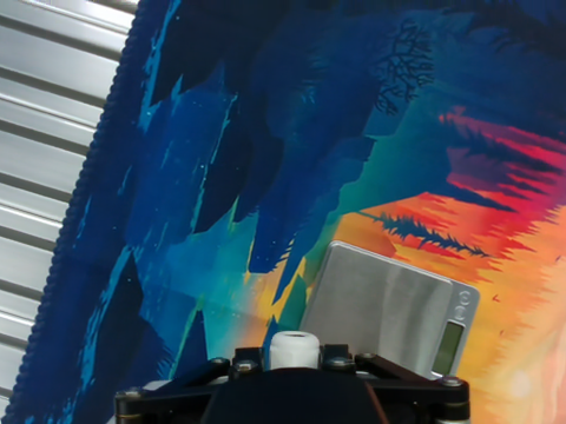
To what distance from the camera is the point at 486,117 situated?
40.1 centimetres

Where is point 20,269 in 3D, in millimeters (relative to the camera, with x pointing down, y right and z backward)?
(42, -190, -392)

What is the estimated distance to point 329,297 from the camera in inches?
15.07

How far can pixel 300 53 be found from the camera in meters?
0.402

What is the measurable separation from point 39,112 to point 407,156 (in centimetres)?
27.4

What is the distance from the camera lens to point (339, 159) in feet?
1.306

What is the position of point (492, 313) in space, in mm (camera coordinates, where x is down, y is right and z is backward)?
(76, 156, -393)

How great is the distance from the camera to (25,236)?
39.4 centimetres

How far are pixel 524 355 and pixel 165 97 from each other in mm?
328

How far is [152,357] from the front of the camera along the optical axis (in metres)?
0.389

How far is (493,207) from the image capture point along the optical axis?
39.8 centimetres

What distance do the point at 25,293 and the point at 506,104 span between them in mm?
382

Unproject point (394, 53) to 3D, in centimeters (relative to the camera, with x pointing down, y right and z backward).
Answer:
(-11.9, 8.4, -40.2)

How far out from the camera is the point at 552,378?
1.285ft

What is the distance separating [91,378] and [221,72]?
24.3 centimetres

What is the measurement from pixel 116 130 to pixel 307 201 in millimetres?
151

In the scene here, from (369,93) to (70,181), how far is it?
0.231 meters

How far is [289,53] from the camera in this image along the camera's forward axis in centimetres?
40.2
